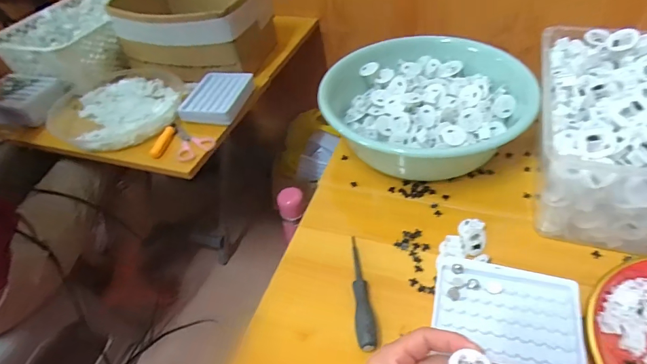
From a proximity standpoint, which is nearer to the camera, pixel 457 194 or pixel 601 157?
pixel 601 157

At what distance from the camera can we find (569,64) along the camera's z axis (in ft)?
1.470

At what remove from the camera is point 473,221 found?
466 millimetres

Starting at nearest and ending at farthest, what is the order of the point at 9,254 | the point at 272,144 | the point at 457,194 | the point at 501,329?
the point at 501,329 < the point at 457,194 < the point at 9,254 < the point at 272,144

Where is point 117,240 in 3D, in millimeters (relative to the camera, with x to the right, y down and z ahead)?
(-419, 121, 813)

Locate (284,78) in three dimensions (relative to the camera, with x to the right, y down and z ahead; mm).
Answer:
(-108, -292, 1117)

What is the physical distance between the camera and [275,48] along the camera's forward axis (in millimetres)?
809

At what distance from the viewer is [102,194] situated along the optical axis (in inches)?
28.89

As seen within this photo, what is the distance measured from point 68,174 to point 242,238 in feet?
1.561

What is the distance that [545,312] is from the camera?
34.7 cm

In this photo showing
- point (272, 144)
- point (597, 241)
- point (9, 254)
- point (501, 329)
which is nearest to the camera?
point (501, 329)

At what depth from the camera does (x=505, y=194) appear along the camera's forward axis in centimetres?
50.6

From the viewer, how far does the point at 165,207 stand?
105.7 centimetres

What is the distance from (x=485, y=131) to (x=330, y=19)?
0.513 meters

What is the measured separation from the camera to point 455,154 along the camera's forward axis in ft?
1.654

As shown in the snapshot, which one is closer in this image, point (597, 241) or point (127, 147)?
point (597, 241)

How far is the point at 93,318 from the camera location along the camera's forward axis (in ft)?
2.502

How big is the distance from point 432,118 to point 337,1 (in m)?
0.446

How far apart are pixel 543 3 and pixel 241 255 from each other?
3.058ft

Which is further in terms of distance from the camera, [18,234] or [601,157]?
[18,234]

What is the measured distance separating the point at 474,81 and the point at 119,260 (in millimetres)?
759

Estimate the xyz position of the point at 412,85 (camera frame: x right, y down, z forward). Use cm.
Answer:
(13.4, -14.3, 57.3)

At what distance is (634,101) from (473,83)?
0.205m
